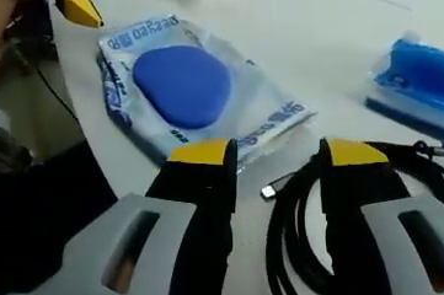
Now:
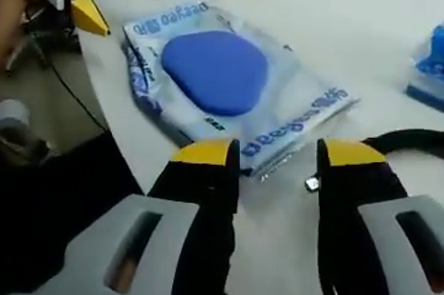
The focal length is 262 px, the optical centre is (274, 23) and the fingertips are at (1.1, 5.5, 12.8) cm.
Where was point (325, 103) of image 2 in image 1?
[281, 118]
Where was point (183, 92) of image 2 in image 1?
[152, 106]
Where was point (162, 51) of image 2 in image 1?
[134, 65]
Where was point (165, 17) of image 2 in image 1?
[137, 31]
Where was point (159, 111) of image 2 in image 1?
[129, 124]
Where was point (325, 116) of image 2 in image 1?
[280, 130]
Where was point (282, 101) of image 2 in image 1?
[242, 115]
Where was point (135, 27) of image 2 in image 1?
[109, 42]
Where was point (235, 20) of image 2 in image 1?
[203, 33]
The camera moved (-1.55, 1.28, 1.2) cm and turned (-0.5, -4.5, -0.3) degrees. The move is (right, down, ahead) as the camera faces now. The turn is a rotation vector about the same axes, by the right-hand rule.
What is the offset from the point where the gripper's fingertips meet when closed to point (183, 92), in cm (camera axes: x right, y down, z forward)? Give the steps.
In image 1: (152, 106)
Lens distortion: too large to triangulate
Depth by eye: about 18.2 cm
Right of the camera: about -6.8 cm
Down from the camera: about 5.2 cm
From the fingertips = (right, down, depth) - fingertips = (-6.8, 5.2, 18.2) - (1.1, 5.5, 12.8) = (-7.9, -0.3, 5.4) cm
Between the fingers? no
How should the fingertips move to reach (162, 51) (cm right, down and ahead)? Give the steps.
In image 1: (134, 65)
Lens distortion: too large to triangulate
Depth by eye: about 22.3 cm
Right of the camera: about -10.3 cm
Down from the camera: about 2.5 cm
From the fingertips = (right, down, depth) - fingertips = (-10.3, 2.5, 22.3) - (1.1, 5.5, 12.8) = (-11.4, -3.0, 9.5) cm
Between the fingers? no
